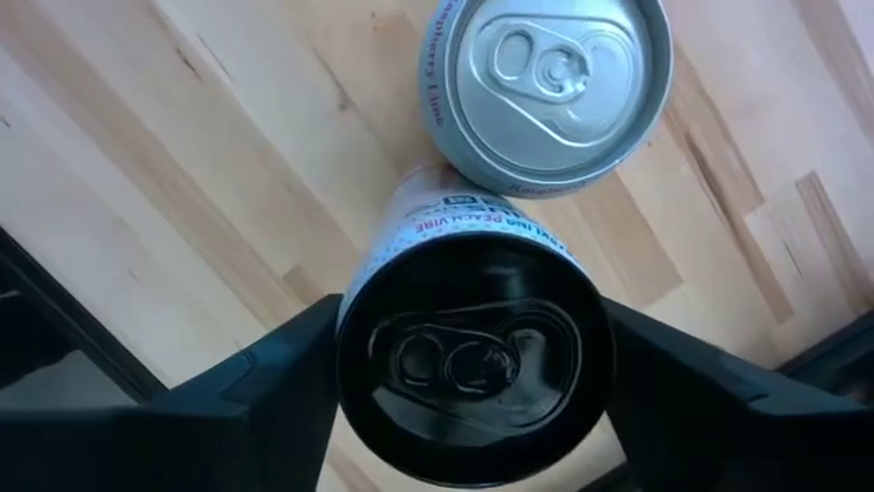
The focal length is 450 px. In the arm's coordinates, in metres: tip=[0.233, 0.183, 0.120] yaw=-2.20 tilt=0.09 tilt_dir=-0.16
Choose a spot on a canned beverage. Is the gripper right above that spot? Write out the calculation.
Canned beverage: at (544, 73)
Spot straight below the gripper: (478, 319)
Error right in the image ≈ 0.014 m
Error up in the image ≈ 0.057 m
Image right, in the arm's axes = (cos(yaw), sin(yaw)) = (cos(-2.20), sin(-2.20)) = (-0.589, -0.808)
Image up, in the arm's axes = (-sin(yaw), cos(yaw)) = (0.808, -0.589)
Move = error right · image right + error up · image up = 0.014 · (-0.589, -0.808) + 0.057 · (0.808, -0.589) = (0.038, -0.045) m
New position = tip + move = (0.233, 0.183) + (0.038, -0.045) = (0.271, 0.138) m
Distance to move = √(0.038² + (-0.045)²) = 0.059 m
Lined up (within 0.02 m)? 0.059 ≥ 0.02, so no
